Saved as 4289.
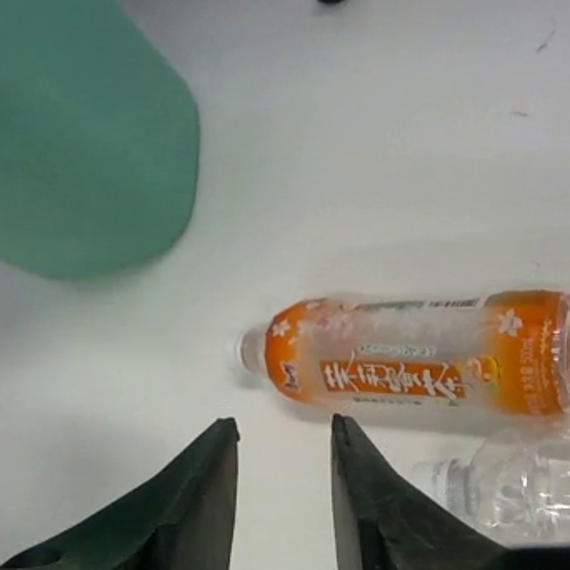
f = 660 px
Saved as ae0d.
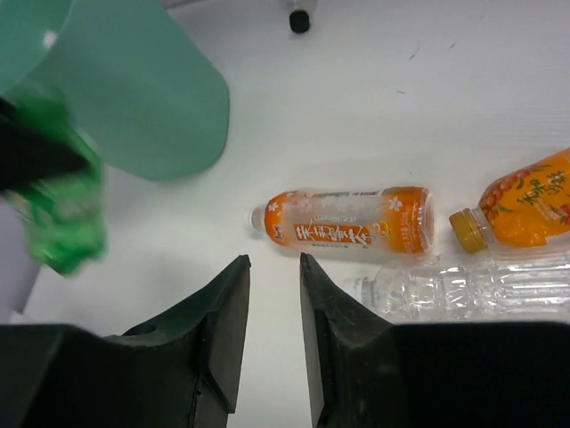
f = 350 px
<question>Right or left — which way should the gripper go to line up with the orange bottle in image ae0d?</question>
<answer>Right.</answer>
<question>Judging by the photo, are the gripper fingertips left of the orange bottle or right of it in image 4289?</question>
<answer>Left.</answer>
